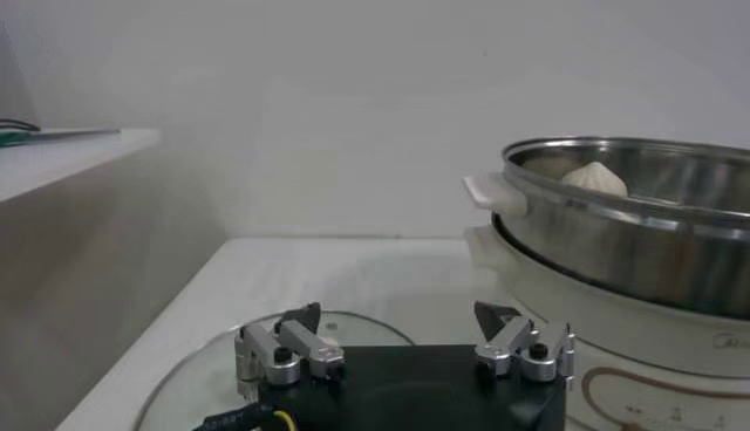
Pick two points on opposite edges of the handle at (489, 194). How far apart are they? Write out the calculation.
Actual size ≈ 4.7 cm
Edge pixels: (470, 194), (523, 194)
Size in pixels = 523 - 470 = 53 px
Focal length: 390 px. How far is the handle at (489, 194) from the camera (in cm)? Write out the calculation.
Distance = focal length * actual size / size in pixels = 390 * 4.7 / 53 = 34.6 cm
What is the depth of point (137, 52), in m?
0.616
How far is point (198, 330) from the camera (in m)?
0.479
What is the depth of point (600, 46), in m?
0.603
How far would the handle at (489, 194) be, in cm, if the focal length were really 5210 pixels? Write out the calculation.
Distance = focal length * actual size / size in pixels = 5210 * 4.7 / 53 = 462.0 cm
